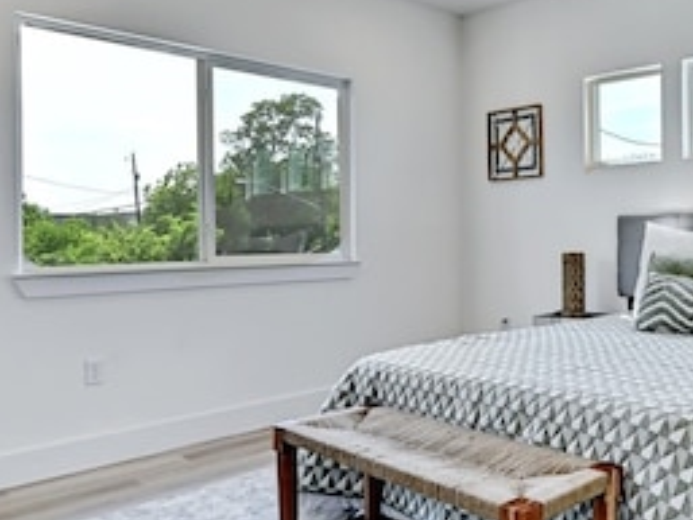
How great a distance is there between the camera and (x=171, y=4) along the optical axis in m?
4.07

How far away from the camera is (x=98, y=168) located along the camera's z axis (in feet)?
13.1

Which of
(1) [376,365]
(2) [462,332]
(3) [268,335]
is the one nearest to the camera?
(1) [376,365]

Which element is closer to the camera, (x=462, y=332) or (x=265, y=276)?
(x=265, y=276)

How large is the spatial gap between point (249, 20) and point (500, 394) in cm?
283

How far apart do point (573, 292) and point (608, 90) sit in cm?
128

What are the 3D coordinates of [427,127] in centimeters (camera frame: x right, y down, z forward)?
(56, -90, 510)

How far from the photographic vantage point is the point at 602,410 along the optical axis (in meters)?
1.99

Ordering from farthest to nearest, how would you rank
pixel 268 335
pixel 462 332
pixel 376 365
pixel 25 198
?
1. pixel 462 332
2. pixel 268 335
3. pixel 25 198
4. pixel 376 365

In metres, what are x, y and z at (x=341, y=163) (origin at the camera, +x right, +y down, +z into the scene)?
(0.00, -0.61, 4.81)

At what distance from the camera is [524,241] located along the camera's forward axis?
483 cm

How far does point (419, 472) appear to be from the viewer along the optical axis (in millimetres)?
2014

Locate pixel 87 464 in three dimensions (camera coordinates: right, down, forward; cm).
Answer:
(-110, 92, 386)

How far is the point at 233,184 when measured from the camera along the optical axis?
4.38 metres

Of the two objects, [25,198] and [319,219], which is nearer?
[25,198]

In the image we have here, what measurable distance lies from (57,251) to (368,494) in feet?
6.34

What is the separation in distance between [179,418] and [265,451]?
0.51m

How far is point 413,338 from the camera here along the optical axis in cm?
505

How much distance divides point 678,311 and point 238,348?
2369 millimetres

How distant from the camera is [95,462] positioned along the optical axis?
12.7 ft

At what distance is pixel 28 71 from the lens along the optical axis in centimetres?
379

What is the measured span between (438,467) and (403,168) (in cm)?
317
